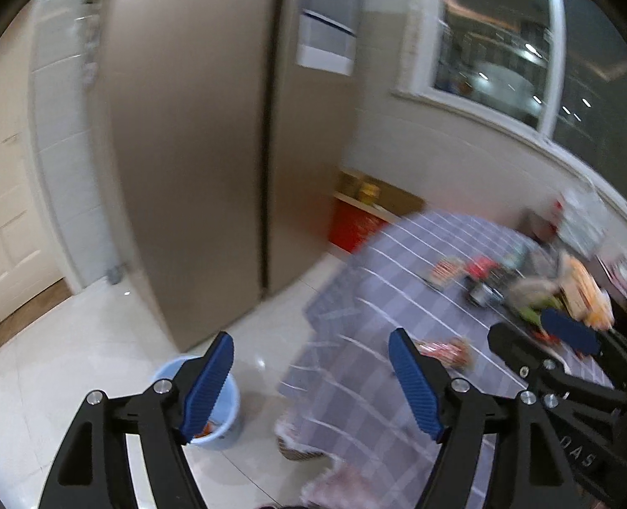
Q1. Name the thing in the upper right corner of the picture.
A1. It is a window with a white frame.

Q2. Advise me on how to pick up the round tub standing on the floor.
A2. Grip it by the rim and keep it upright so that nothing inside spills out.

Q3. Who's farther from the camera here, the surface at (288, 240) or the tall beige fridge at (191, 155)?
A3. The surface at (288, 240).

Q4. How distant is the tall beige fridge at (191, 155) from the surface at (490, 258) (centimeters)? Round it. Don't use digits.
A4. Sixty-four centimetres.

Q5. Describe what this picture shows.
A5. A two-fingered gripper with blue pads is in a tiled room with a tall metallic refrigerator, a cluttered table under a checked cloth, and a blue tub on the floor.

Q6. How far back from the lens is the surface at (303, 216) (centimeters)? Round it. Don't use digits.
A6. One hundred three centimetres.

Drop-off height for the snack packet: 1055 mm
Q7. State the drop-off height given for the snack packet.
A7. The drop-off height for the snack packet is 1055 mm.

